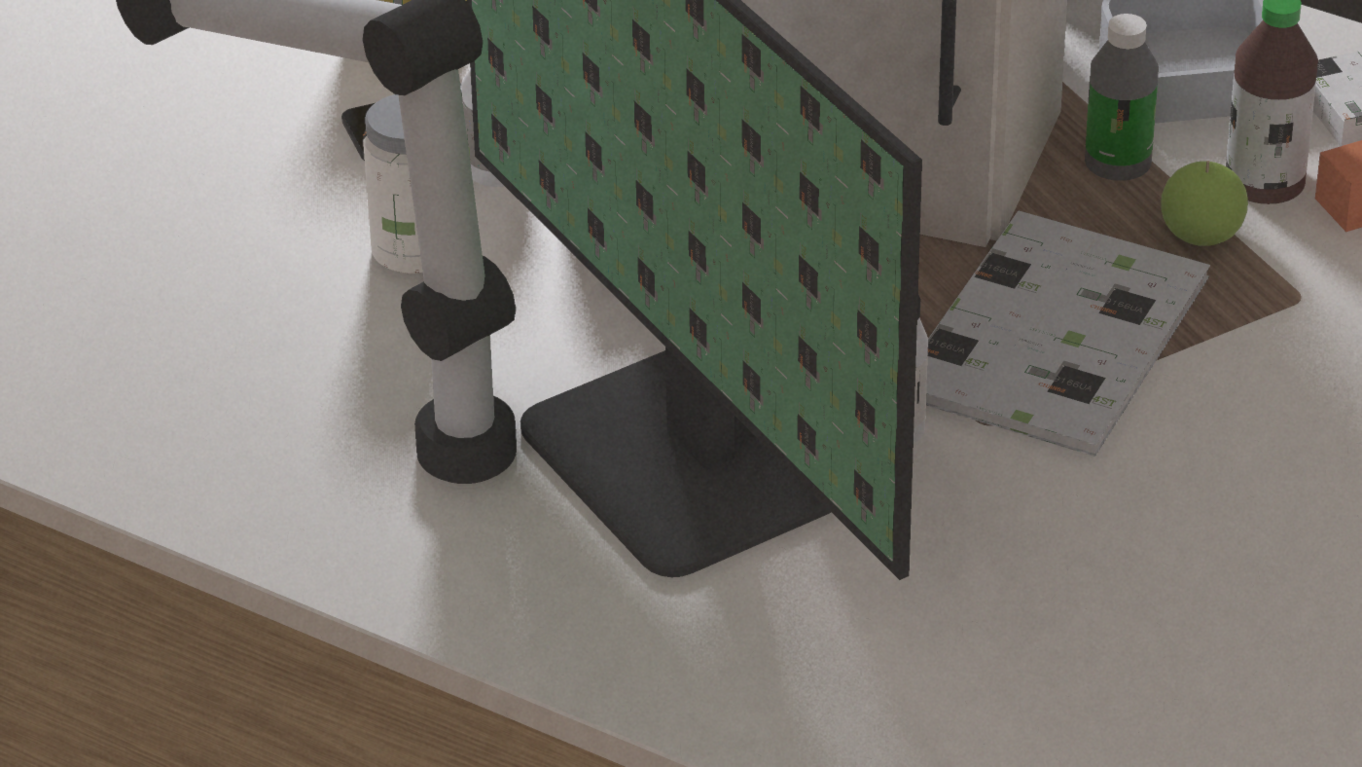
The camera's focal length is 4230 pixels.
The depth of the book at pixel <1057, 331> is 3.3 m.
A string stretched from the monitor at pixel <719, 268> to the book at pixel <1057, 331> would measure 0.4 m.
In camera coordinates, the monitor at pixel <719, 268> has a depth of 3.0 m.
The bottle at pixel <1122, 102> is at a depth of 3.4 m.
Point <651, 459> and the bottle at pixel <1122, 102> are 0.5 m apart.
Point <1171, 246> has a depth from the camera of 3.4 m.
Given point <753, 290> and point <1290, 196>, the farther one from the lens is point <1290, 196>.
